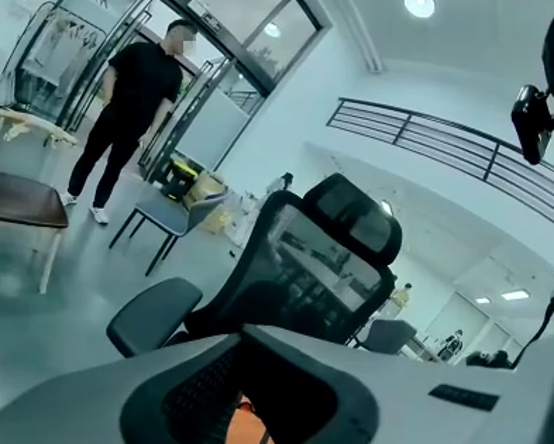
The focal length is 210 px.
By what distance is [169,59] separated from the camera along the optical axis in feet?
3.94

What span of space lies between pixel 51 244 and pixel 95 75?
9.520ft

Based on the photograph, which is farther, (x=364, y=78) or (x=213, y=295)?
(x=364, y=78)

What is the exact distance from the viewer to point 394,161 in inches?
125.22

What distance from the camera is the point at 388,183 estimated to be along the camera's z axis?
368.2cm

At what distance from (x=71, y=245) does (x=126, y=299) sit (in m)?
0.54

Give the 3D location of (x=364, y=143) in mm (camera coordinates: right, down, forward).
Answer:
(1562, -1381, 3579)

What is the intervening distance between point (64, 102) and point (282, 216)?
3.31 meters

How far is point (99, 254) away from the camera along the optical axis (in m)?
1.15

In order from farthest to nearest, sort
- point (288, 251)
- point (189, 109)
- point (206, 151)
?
point (206, 151)
point (189, 109)
point (288, 251)

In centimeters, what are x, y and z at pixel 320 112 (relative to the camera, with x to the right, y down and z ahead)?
(95.1, -228.1, 417.6)

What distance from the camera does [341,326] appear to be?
0.66 m

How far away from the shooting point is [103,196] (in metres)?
1.43

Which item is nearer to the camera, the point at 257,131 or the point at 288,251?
the point at 288,251

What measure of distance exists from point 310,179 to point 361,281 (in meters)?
4.49

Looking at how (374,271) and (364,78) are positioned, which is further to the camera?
(364,78)

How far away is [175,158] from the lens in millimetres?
3229

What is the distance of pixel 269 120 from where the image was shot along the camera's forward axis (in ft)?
11.93

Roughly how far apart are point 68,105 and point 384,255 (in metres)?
3.67

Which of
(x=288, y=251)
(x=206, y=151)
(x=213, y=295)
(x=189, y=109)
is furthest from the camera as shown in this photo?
(x=206, y=151)

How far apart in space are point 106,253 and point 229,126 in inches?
121.30

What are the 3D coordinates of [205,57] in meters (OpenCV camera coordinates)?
(-1.123, -2.795, 2.915)

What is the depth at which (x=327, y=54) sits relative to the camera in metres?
3.58
